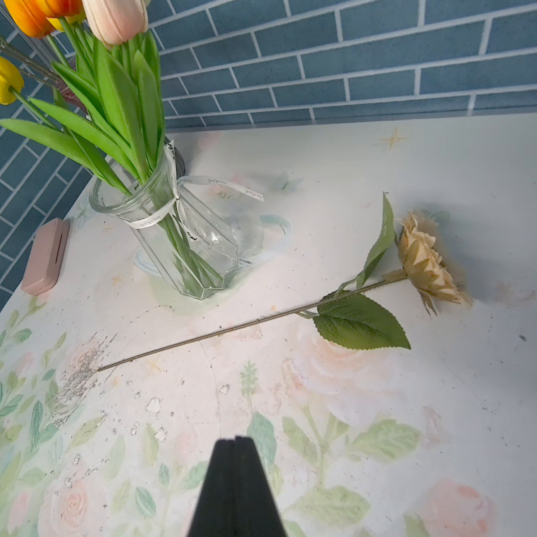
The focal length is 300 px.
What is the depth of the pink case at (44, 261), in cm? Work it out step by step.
Real size ≈ 16.0 cm
Edge pixels: (35, 295), (57, 218)
Size in the image = √((57 − 35)² + (295 − 218)²) = 80 px
Distance from the camera = focal length × real size / size in the image = 300 × 16.0 / 80 = 60.0 cm
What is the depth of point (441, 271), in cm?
25.5
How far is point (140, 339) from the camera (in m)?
0.442
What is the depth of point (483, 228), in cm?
31.2
